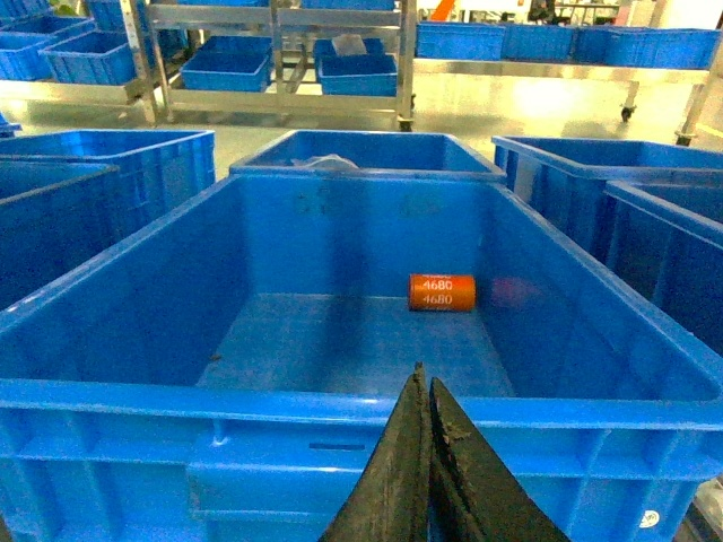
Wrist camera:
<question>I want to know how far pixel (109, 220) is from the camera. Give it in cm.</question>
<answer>56.1 cm</answer>
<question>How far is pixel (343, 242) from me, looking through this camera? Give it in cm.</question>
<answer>56.5 cm</answer>
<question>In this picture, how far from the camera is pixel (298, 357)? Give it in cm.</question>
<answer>47.2 cm</answer>
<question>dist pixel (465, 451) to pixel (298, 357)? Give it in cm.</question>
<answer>41.1 cm</answer>
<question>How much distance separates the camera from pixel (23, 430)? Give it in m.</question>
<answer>0.169 m</answer>
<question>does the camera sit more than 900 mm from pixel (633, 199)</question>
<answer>No</answer>
